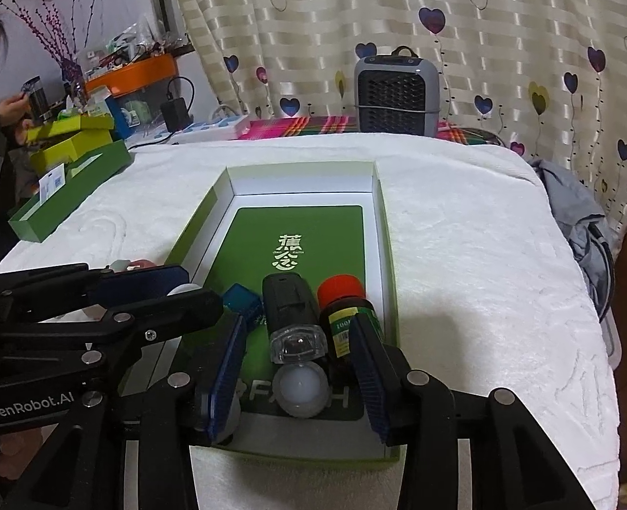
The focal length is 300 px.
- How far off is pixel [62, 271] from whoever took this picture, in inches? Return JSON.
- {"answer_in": 5.0}
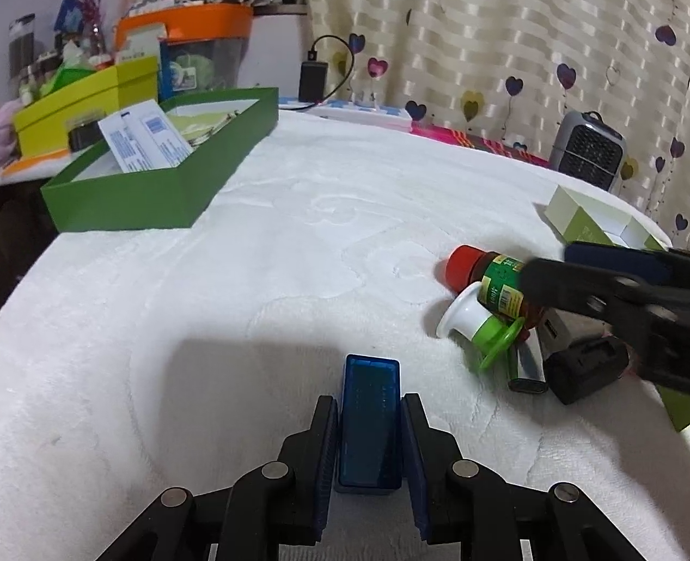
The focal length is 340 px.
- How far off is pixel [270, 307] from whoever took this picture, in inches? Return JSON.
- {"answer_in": 6.3}
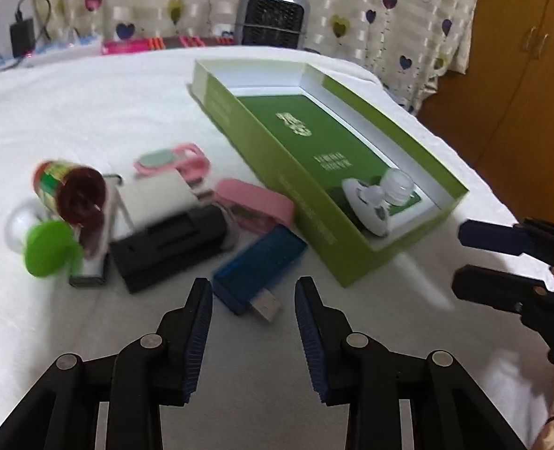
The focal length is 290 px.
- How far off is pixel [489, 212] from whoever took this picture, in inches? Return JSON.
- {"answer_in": 10.4}
